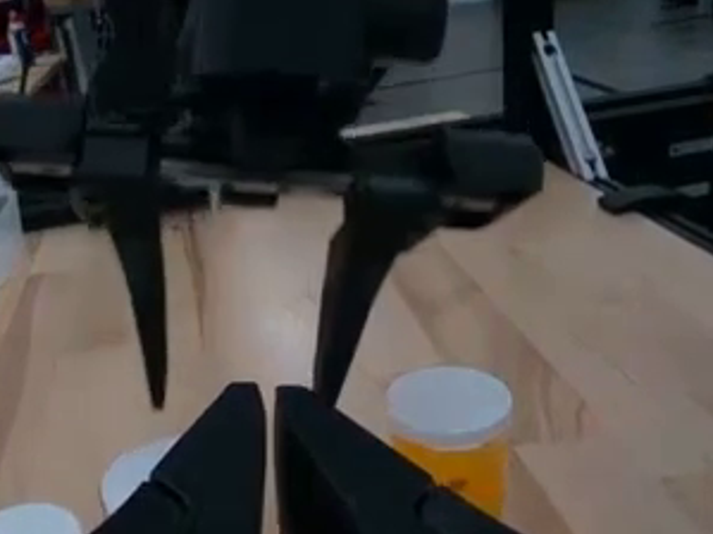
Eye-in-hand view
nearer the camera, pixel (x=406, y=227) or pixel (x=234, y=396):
Pixel (x=234, y=396)
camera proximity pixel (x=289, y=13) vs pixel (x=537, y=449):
Pixel (x=289, y=13)
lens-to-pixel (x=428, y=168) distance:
265 millimeters
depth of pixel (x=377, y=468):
79 millimeters
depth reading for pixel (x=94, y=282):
583 millimeters
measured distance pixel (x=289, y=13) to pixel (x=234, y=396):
135 millimeters
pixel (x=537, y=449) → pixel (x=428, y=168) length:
170 millimeters
